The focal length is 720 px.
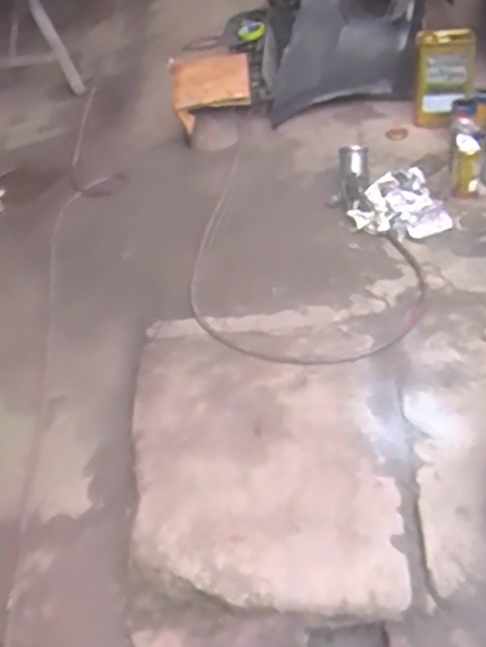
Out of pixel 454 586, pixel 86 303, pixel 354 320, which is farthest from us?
pixel 86 303

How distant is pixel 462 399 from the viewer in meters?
1.356

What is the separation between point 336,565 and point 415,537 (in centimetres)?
13.7

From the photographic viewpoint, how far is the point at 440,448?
1268 mm

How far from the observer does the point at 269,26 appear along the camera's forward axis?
8.440 feet

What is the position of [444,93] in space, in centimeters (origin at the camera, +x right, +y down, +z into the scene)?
(57.6, -65.7, 204.7)

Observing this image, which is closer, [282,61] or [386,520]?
[386,520]

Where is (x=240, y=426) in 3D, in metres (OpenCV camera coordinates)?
(-0.003, 0.198, 1.373)

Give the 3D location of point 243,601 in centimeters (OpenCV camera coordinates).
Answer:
(0.0, 43.5, 111.5)

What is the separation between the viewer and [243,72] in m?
2.131

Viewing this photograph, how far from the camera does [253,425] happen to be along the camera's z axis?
136.7cm

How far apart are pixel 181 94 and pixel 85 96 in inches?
27.48

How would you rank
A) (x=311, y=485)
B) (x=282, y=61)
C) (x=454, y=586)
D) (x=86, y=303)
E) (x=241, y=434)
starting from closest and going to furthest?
1. (x=454, y=586)
2. (x=311, y=485)
3. (x=241, y=434)
4. (x=86, y=303)
5. (x=282, y=61)

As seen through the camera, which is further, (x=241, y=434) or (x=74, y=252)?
(x=74, y=252)

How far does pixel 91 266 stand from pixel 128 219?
0.707 ft

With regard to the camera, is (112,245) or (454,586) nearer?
(454,586)

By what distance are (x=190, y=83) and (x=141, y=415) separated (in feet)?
3.600

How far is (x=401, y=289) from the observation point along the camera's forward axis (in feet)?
5.210

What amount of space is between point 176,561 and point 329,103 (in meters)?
1.555

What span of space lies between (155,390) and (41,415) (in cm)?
27.9

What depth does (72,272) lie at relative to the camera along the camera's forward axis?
6.404 ft

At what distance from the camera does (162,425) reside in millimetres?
1402

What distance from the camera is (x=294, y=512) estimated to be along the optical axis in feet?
3.924
